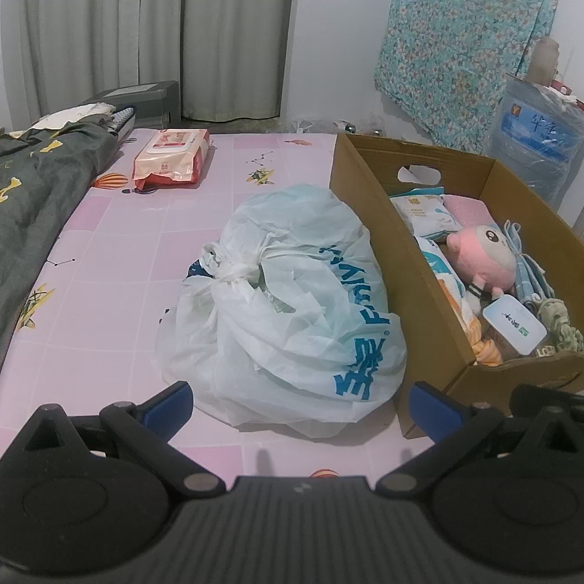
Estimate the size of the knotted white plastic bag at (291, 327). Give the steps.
Actual span ≈ 20.4 cm
Endpoints: (219, 419), (368, 232)
Span in the image = √((368 − 219)² + (419 − 232)²) = 239 px
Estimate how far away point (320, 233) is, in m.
0.27
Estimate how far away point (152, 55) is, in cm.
168.1
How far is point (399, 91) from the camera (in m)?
1.52
